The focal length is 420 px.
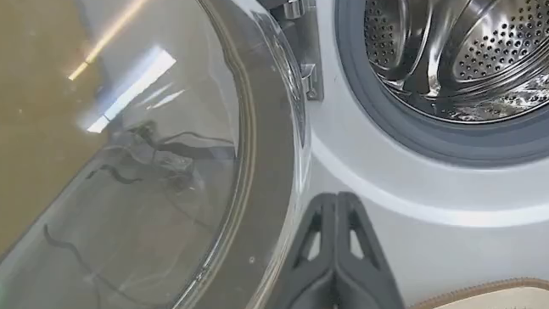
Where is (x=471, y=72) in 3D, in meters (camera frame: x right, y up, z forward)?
(0.380, 0.161, 0.768)

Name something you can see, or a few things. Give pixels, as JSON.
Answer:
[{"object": "round glossy black glass-centred door", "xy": [42, 166]}]

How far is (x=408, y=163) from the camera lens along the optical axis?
489 mm

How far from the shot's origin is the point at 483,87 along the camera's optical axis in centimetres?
75.5

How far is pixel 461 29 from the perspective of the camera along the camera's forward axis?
0.734 meters

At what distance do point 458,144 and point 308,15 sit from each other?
8.89 inches

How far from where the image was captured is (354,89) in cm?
45.6

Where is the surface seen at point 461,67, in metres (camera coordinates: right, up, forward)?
(0.360, 0.171, 0.770)

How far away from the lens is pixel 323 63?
0.449 meters

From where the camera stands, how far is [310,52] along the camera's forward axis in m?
0.439

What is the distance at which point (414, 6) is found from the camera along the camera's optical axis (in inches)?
29.02

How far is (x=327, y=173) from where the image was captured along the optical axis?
49.8 cm
